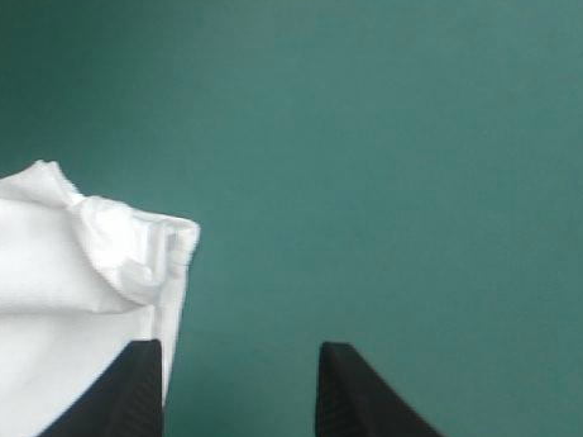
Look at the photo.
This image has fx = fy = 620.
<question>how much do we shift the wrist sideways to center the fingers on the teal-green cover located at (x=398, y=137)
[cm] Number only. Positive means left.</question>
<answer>-9.4</answer>
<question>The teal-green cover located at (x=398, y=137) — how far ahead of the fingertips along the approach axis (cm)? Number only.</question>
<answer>25.1</answer>
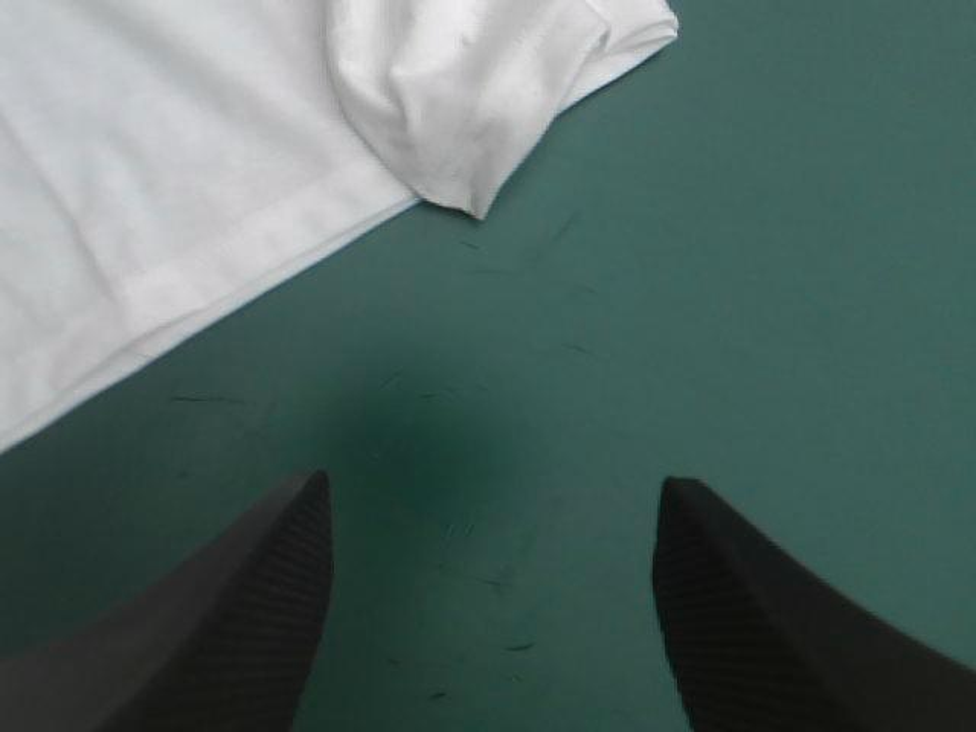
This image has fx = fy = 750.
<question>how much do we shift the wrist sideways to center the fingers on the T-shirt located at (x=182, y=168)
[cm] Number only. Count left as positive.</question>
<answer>10.6</answer>
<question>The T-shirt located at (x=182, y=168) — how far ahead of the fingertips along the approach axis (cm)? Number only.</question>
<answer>15.9</answer>
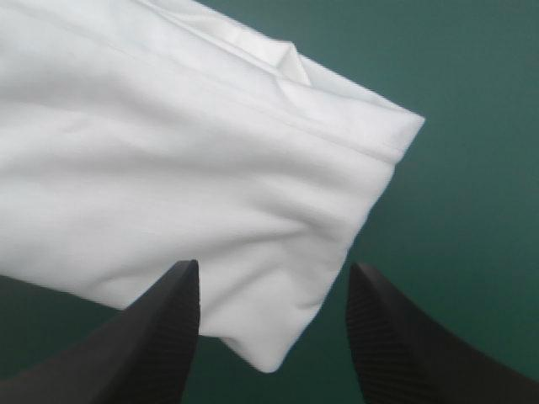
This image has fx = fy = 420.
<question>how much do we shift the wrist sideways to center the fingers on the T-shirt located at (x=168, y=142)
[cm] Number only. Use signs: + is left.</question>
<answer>5.2</answer>
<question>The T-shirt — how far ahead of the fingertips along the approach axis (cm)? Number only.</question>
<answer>10.0</answer>
